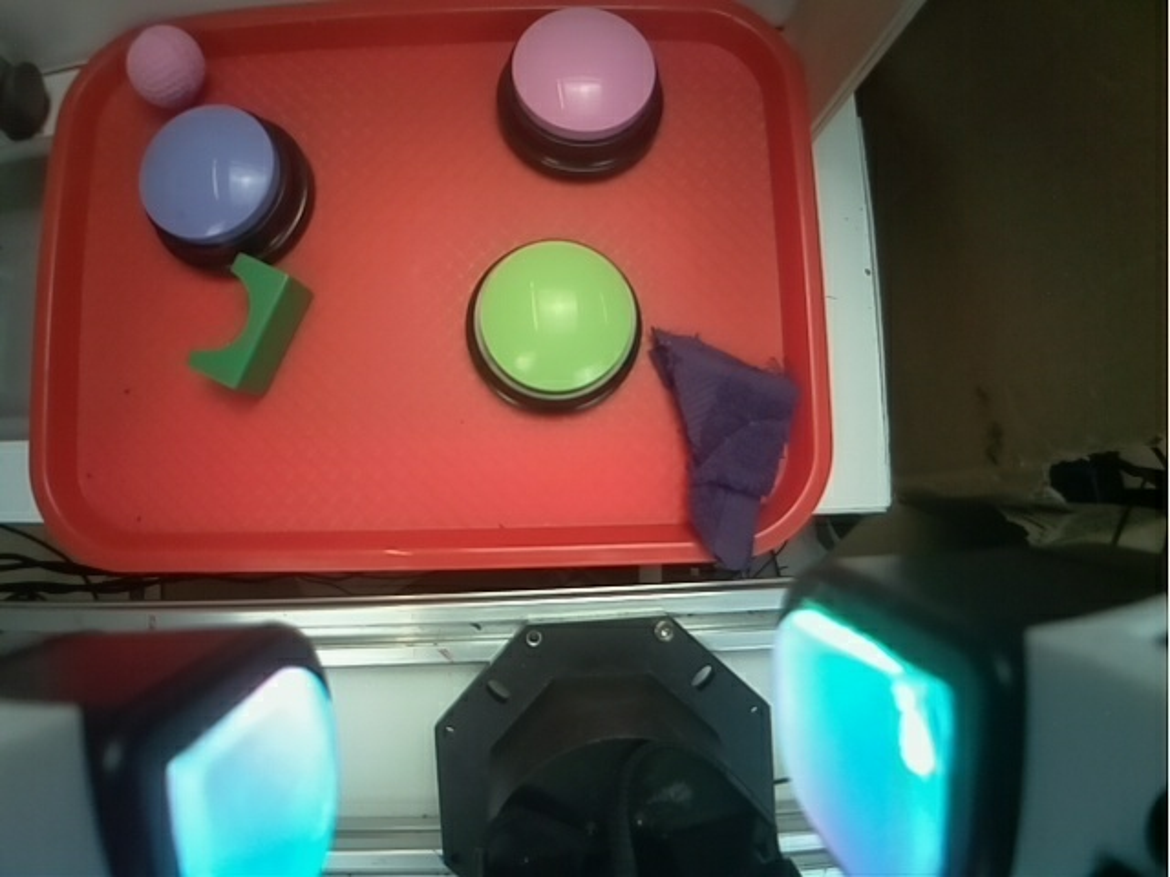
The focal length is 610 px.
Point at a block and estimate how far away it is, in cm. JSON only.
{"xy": [249, 326], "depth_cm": 27.4}
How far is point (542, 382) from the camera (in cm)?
27.9
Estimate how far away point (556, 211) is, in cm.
30.9
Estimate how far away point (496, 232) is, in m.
0.307
